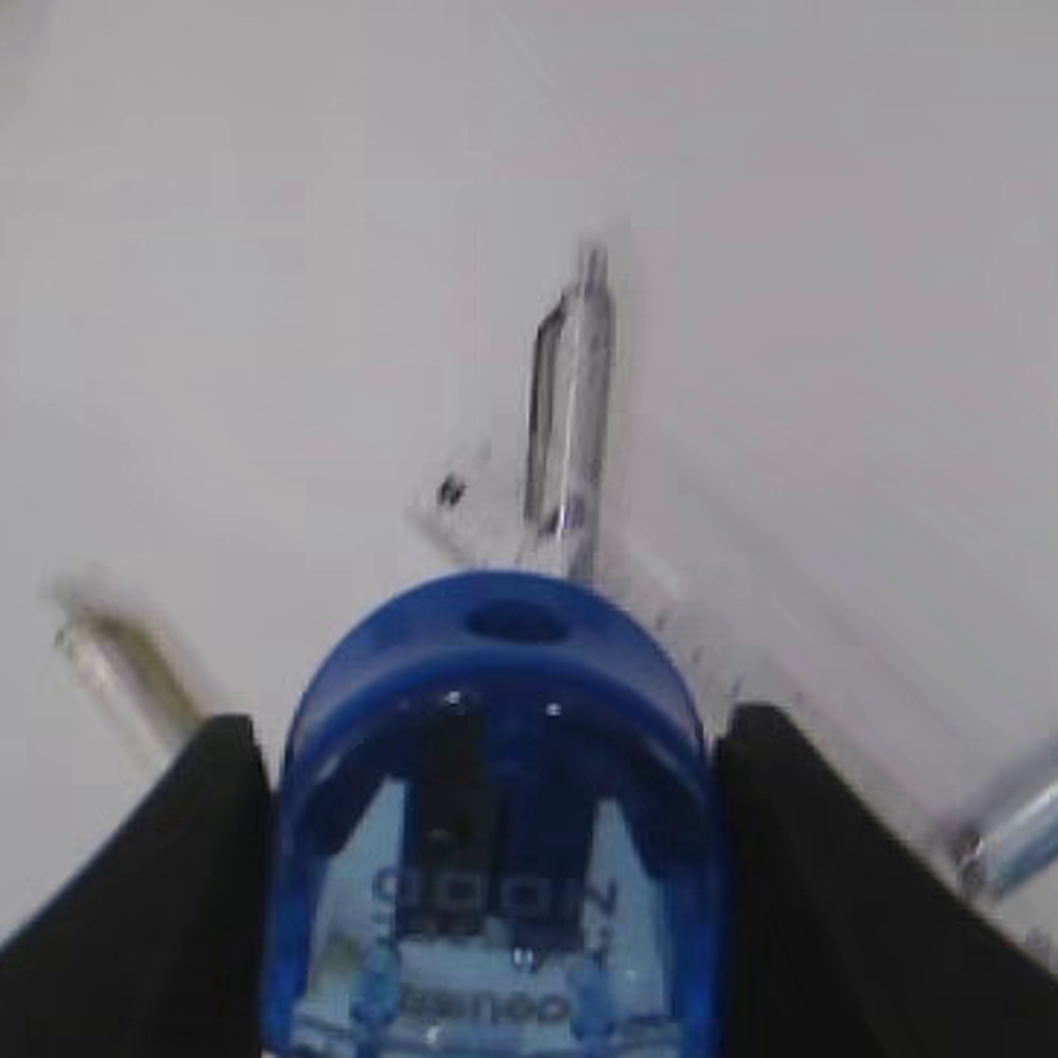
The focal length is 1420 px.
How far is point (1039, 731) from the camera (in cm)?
28.5
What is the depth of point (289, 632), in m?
0.320
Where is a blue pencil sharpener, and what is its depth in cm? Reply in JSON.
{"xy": [495, 919], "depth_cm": 10.7}
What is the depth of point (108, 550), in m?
0.332
